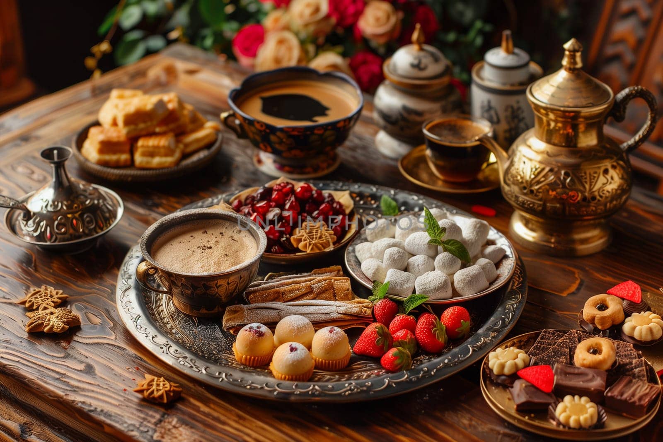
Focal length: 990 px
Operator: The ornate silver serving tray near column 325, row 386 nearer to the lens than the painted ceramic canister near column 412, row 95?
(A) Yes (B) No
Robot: (A)
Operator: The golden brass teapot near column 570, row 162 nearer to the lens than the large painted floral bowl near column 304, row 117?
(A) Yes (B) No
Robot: (A)
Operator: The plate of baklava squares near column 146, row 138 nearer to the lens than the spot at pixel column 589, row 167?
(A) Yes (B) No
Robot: (B)
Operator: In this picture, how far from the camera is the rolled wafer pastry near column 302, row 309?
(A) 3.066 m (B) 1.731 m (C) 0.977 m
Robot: (C)
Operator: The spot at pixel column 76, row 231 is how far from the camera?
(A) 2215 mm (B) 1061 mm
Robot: (B)
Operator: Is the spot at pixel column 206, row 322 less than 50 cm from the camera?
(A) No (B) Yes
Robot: (A)
